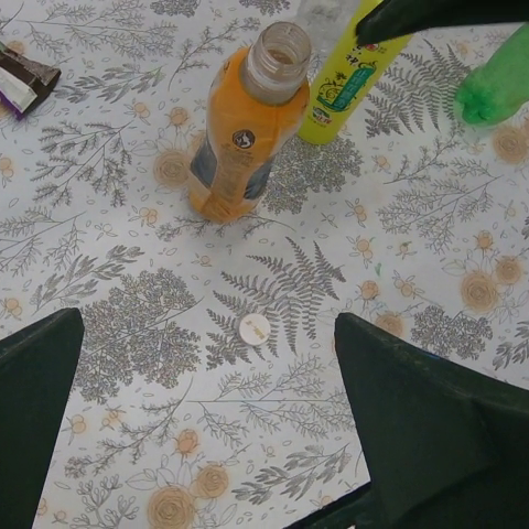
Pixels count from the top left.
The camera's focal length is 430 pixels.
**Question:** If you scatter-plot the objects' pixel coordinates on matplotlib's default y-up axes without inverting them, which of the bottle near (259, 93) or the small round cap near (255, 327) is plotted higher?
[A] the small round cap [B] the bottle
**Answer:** A

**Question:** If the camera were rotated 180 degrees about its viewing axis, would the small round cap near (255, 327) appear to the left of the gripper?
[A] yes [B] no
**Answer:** A

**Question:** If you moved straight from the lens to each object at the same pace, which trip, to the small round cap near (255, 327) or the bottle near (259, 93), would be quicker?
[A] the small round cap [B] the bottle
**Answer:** B

